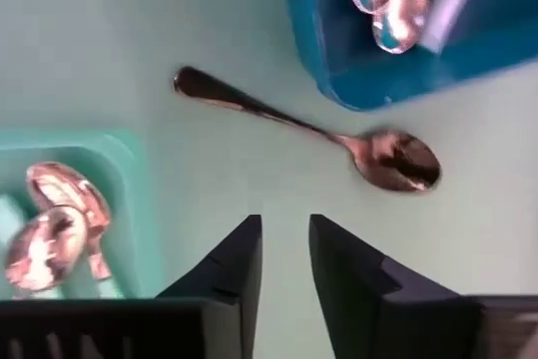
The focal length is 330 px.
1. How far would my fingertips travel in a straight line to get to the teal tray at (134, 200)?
Around 136 millimetres, I'd say.
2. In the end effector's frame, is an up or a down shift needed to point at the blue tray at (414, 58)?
It's up in the gripper's frame.
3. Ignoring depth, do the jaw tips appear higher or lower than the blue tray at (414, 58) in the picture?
The jaw tips are lower in the picture.
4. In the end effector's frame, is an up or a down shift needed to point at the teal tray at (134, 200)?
It's down.
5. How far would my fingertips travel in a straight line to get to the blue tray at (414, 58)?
Around 149 millimetres, I'd say.
